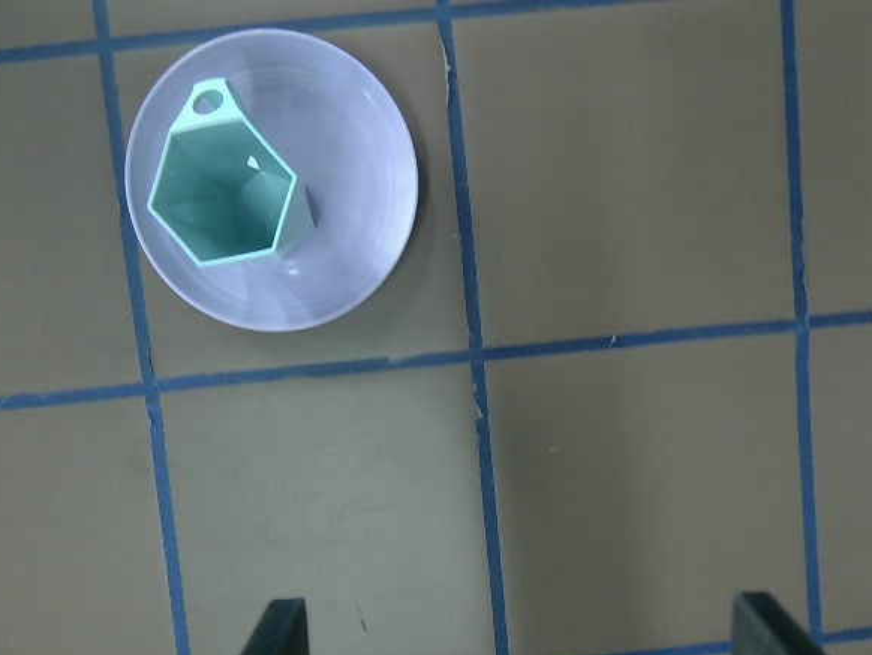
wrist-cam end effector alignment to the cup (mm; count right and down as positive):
(-179, -134)
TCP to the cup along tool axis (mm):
335
